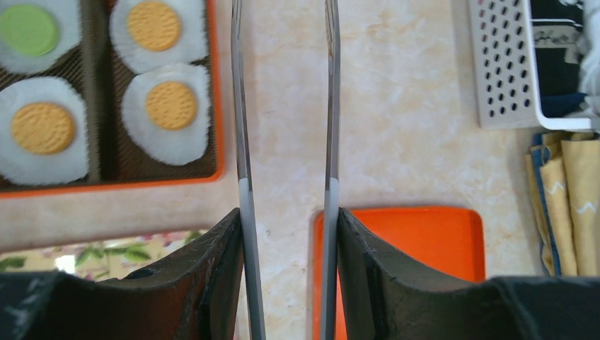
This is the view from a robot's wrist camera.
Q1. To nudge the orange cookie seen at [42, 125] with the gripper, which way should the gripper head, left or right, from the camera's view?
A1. Left

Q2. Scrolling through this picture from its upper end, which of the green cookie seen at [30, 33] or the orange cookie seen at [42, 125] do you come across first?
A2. The green cookie

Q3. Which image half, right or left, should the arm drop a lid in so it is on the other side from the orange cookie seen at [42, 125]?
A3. Right

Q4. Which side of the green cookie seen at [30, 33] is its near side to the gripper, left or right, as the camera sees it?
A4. Right

